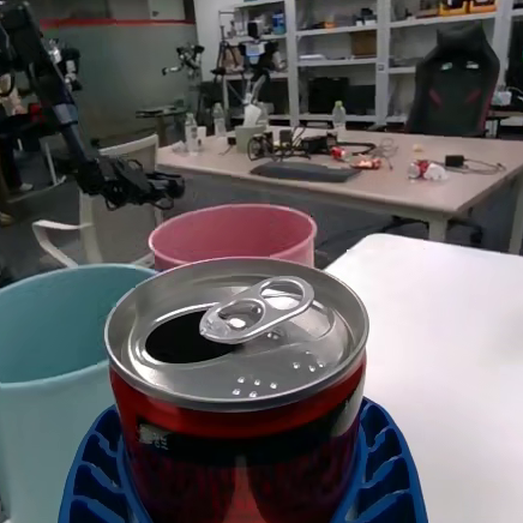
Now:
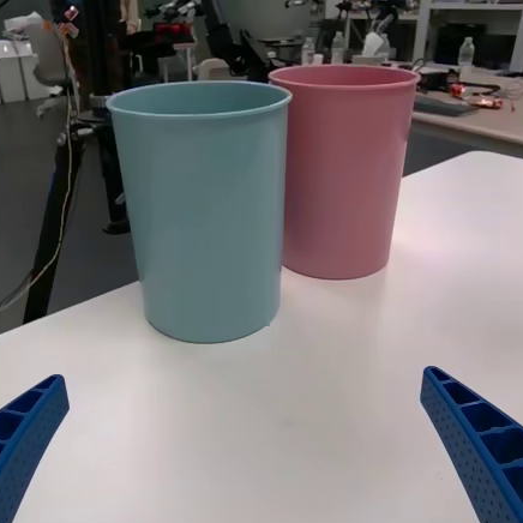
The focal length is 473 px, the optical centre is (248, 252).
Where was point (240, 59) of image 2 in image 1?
[117, 189]
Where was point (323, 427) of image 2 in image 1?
out of view
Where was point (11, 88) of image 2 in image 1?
out of view
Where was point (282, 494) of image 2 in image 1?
out of view
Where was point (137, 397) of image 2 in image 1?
out of view
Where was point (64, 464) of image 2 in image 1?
out of view
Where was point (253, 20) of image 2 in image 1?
[132, 89]
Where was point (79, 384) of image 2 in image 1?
out of view
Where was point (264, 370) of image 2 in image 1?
out of view
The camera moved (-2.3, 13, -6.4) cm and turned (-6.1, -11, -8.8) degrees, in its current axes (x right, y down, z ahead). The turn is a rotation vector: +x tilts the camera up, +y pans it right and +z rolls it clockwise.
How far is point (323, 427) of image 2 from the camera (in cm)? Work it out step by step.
In image 1: out of view, so can't triangulate
Depth by eye ≈ 37.2 cm
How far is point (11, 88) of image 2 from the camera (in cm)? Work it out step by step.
In image 1: out of view, so can't triangulate
Depth by eye ≈ 568.3 cm
